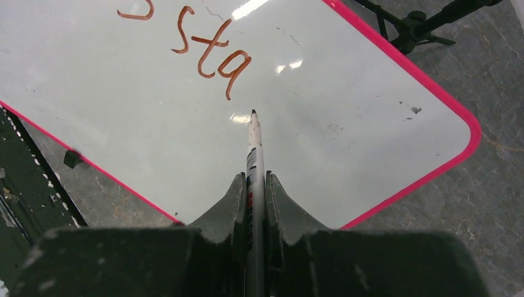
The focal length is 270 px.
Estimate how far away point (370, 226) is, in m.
0.397
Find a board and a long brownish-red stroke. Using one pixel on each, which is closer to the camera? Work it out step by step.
Board: at (141, 80), depth ≈ 23.7 cm
Long brownish-red stroke: at (232, 75), depth ≈ 20.8 cm
Compare the depths: 20.8 < 23.7
Closer: long brownish-red stroke
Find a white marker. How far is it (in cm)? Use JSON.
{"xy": [253, 182], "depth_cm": 12.1}
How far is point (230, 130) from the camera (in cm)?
23.6
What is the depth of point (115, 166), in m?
0.317
